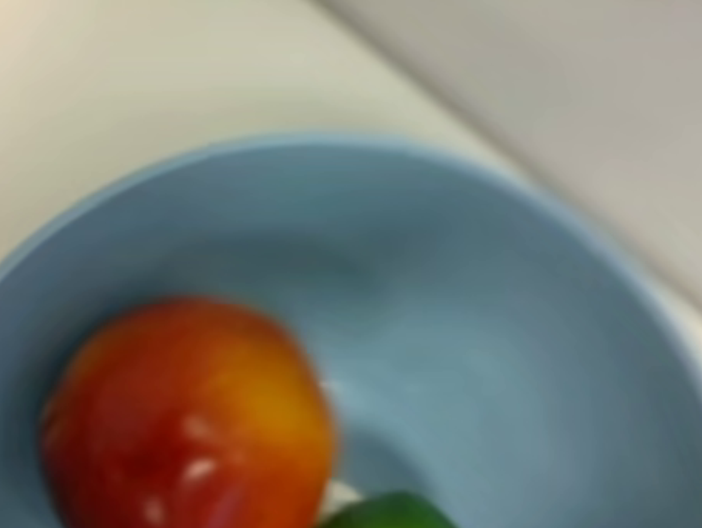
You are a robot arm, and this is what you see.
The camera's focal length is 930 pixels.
(1) How far do you reckon the surface at (x=317, y=56) is from the surface at (x=65, y=6) in cm?
Solution: 10.1 centimetres.
(2) Depth estimate for the surface at (x=11, y=5), please. Use cm.
Solution: 36.6 centimetres.
(3) How far is the surface at (x=11, y=5) located from the surface at (x=198, y=45) in cm?
Solution: 7.6 centimetres.
